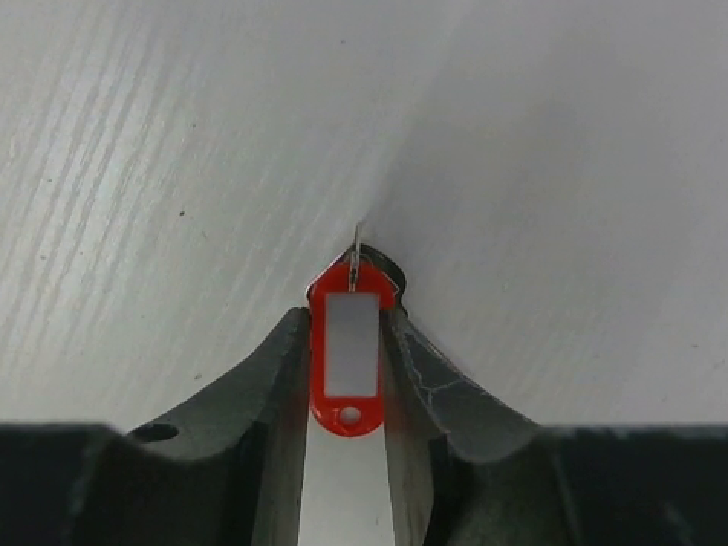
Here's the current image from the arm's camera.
Where along the depth axis is pixel 458,45, counting from the camera?
Answer:
147 mm
Find the depth of pixel 65,279.
Answer:
151 mm
please estimate depth for pixel 375,55
Answer:
146 mm
What's the camera depth reading for pixel 649,263?
Answer:
163 mm
If I'm looking through this camera, how far away is pixel 585,118?
Answer:
154 mm
